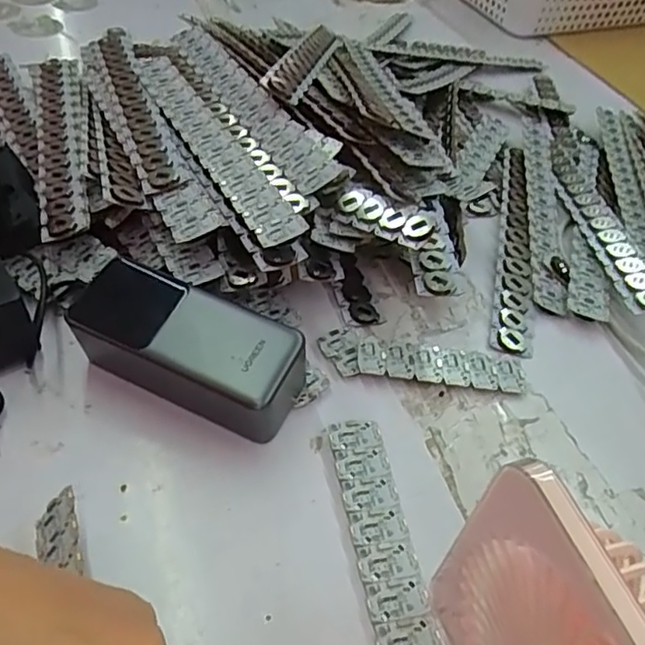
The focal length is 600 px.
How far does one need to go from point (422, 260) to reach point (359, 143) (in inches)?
3.92

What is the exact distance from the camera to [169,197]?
38.1 cm

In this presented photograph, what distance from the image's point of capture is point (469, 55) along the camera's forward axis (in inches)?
27.75

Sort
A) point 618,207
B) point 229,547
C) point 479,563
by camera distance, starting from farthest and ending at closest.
point 618,207 → point 229,547 → point 479,563

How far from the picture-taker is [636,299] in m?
0.417

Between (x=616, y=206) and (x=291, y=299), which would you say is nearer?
(x=291, y=299)

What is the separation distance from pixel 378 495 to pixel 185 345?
0.427 feet

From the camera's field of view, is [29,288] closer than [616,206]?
Yes

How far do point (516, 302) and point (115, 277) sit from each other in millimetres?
271

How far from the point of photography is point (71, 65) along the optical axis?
0.533 meters

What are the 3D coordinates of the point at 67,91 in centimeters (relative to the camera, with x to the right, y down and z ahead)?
(-21.6, -19.6, 51.1)

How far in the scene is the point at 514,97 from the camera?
0.636 m

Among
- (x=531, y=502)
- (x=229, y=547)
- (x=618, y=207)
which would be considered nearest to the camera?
(x=531, y=502)

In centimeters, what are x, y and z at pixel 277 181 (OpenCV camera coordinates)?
(-2.9, -9.0, 38.7)

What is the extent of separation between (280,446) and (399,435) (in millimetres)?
70

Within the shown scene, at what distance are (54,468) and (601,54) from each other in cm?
82.8

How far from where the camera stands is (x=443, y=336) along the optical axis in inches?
16.29

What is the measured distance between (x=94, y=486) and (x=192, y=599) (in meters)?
0.081

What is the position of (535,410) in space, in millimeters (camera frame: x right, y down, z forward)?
(133, 55, 376)

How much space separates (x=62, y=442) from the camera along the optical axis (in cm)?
33.4

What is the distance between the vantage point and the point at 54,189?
0.412m

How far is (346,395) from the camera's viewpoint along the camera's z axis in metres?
0.369
